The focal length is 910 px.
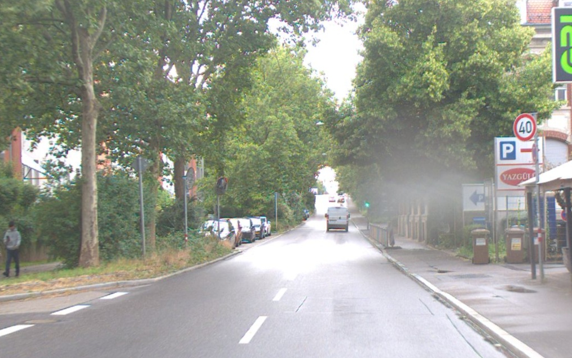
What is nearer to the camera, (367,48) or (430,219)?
(367,48)

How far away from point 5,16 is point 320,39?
2011 cm

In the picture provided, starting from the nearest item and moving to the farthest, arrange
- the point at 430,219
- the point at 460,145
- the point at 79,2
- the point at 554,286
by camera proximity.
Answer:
1. the point at 554,286
2. the point at 79,2
3. the point at 460,145
4. the point at 430,219

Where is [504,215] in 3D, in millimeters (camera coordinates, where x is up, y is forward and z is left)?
(-1310, 34311, -8328)

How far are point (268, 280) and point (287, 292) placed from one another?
13.1ft

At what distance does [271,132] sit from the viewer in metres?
76.1

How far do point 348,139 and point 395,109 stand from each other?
2933 millimetres

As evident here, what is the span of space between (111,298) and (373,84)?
24.8m

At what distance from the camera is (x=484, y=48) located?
126ft

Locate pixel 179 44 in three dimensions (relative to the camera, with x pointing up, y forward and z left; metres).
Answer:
(4.33, 31.40, 3.58)

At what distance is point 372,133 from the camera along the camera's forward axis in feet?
131

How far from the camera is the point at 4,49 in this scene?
68.9 ft

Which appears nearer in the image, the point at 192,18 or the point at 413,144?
the point at 192,18

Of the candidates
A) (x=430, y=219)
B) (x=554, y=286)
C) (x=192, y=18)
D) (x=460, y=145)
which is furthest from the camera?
(x=430, y=219)

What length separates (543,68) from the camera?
124 feet

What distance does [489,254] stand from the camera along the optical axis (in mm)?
28759

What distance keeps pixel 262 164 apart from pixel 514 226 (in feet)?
157

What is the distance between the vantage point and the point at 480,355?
33.4 ft

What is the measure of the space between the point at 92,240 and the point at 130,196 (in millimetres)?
2623

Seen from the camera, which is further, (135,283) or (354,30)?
(354,30)

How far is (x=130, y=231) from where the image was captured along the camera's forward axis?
87.6ft

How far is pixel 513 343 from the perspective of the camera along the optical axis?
35.6 ft

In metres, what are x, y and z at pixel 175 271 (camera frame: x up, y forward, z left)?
(-2.42, 25.02, 3.00)
